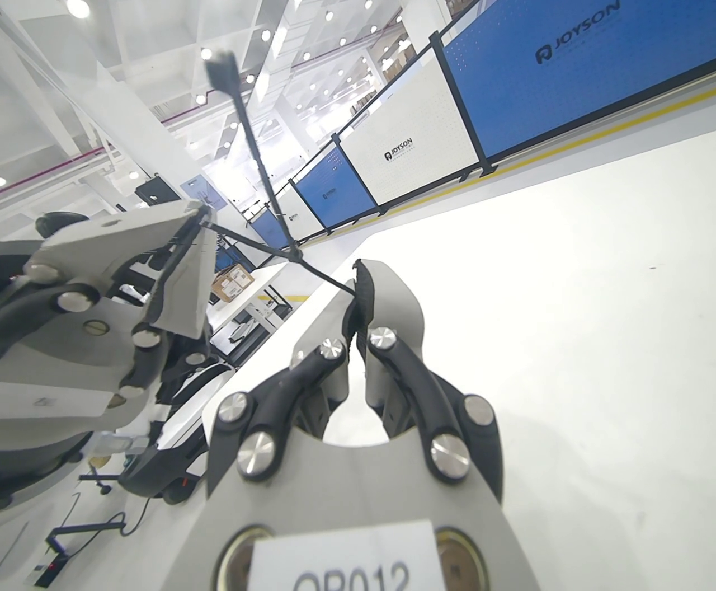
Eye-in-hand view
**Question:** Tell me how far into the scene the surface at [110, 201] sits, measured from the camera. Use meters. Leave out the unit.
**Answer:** 4.911

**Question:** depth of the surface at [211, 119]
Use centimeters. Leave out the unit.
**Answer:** 552.2

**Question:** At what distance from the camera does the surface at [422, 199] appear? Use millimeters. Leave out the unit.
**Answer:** 2589

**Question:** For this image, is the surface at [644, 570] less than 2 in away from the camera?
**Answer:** No

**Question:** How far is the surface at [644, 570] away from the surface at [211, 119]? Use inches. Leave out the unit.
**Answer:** 292.9

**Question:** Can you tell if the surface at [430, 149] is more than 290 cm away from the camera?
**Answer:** No

